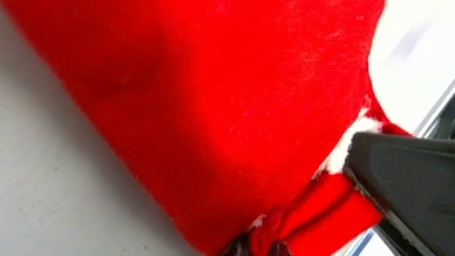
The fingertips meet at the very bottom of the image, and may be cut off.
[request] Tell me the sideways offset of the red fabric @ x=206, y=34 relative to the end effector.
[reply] 0.3 inches left
